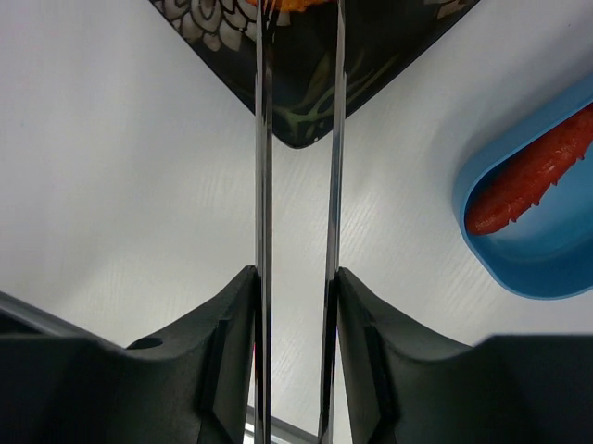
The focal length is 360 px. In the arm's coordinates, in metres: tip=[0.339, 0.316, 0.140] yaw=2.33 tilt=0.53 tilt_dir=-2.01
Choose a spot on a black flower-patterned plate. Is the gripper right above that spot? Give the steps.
Black flower-patterned plate: pixel (390, 32)
Where the gripper would land: (333, 191)
Error right in the image ≈ 0.031 m
Error up in the image ≈ 0.098 m
Image right, in the arm's axes = (cos(yaw), sin(yaw)) = (cos(2.33), sin(2.33)) = (-0.688, 0.725)
Image up, in the arm's axes = (-sin(yaw), cos(yaw)) = (-0.725, -0.688)
Move = error right × image right + error up × image up = 0.031 × (-0.688, 0.725) + 0.098 × (-0.725, -0.688) = (-0.092, -0.045) m
Goal = tip + move = (0.339, 0.316) + (-0.092, -0.045) = (0.247, 0.271) m
Length of the move = √((-0.092)² + (-0.045)²) = 0.102 m
Lined up (within 0.02 m)? 0.102 ≥ 0.02, so no
